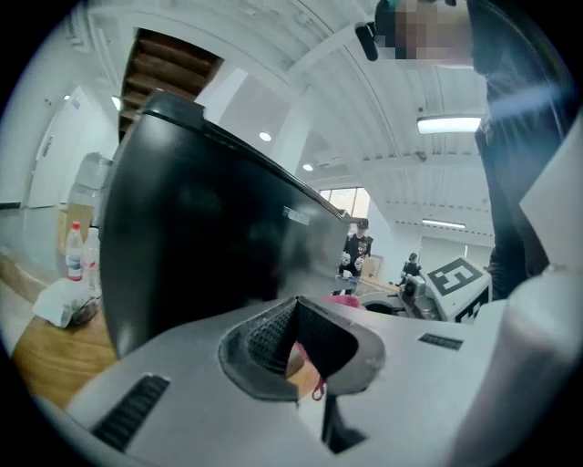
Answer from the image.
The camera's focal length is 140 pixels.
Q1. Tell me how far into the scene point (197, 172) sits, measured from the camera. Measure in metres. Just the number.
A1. 0.10

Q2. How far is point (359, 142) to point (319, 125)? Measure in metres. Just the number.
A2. 0.86

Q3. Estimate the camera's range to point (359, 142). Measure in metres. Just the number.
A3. 1.95

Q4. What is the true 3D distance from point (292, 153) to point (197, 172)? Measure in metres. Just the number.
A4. 1.34

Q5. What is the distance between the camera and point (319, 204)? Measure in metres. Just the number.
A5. 0.23

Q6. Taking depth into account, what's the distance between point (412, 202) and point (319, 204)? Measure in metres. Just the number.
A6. 4.24

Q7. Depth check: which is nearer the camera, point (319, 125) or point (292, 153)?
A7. point (292, 153)

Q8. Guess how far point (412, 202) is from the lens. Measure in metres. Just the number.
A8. 3.02

